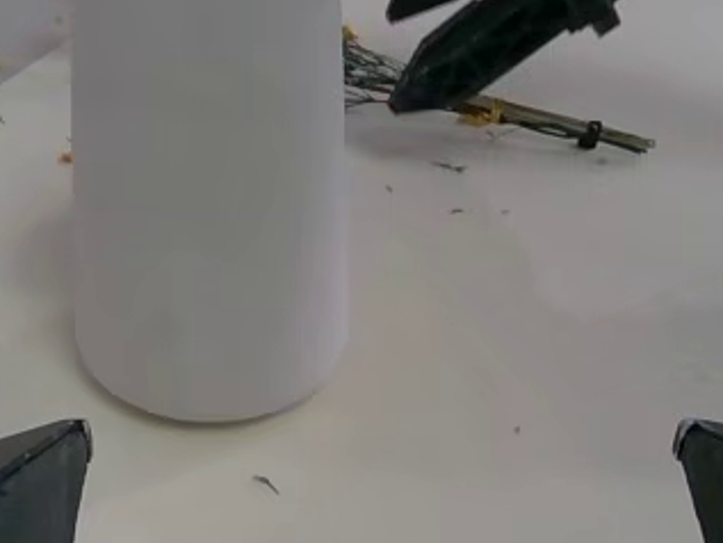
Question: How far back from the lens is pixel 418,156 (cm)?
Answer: About 39.7 cm.

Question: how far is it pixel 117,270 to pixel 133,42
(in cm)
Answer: About 5.9 cm.

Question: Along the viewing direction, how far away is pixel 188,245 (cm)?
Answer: About 21.8 cm.

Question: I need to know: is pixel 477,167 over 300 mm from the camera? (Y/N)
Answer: Y.

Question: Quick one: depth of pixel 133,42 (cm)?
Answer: About 19.7 cm.

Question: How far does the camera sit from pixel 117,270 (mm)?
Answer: About 228 mm.

